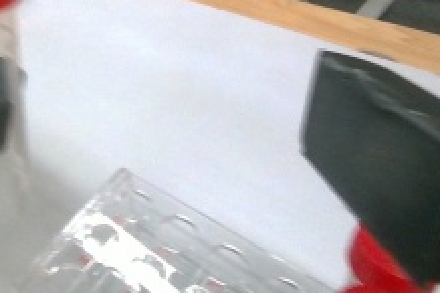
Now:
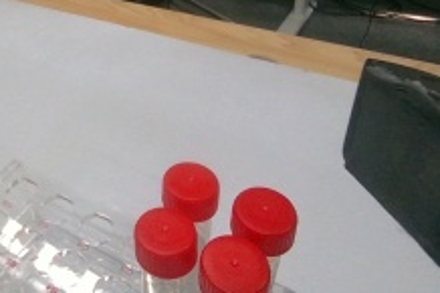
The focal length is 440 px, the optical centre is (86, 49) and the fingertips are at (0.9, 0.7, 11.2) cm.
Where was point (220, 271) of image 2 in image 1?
out of view
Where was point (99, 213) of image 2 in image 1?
[224, 241]
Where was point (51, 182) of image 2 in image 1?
[165, 198]
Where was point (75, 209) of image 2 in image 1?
[197, 233]
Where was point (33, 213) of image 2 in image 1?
[148, 233]
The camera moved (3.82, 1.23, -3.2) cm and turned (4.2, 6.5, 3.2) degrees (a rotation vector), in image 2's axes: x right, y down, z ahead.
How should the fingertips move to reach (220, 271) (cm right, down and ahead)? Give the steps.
Match in image 1: out of view, so can't triangulate
Depth by eye ≈ 13.1 cm
Right of the camera = (x - centre x) × depth / focal length = (220 - 86) × 13.1 / 440 = 4.0 cm
Down from the camera = (y - centre y) × depth / focal length = (271 - 49) × 13.1 / 440 = 6.6 cm
From the fingertips = (right, down, depth) - fingertips = (4.0, 6.6, 13.1) - (0.9, 0.7, 11.2) = (3.1, 5.9, 1.9) cm
Between the fingers? no
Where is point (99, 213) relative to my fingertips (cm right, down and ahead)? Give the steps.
Match in image 1: (224, 241)
Lens distortion: small
Without the rotation = (224, 241) rotated by (-4.2, -6.5, -3.2) degrees = (186, 267)
Shift in x = 186 - 99 = 87 px
Pixels from centre = 186 - 86 = 100 px
Depth = (focal length × move right - pixels from centre × move ahead) / shift = (440 × 3.82 - 100 × (-3.2)) / 87 = (1680.8 - (-320)) / 87 = 2000.8 / 87 = 23.0 cm
Right of the camera = (x - centre x) × depth / focal length = (99 - 86) × 23.0 / 440 = 0.7 cm
Down from the camera = (y - centre y) × depth / focal length = (213 - 49) × 23.0 / 440 = 8.6 cm
From the fingertips = (right, down, depth) - fingertips = (0.7, 8.6, 23.0) - (0.9, 0.7, 11.2) = (-0.2, 7.9, 11.8) cm
Between the fingers? no
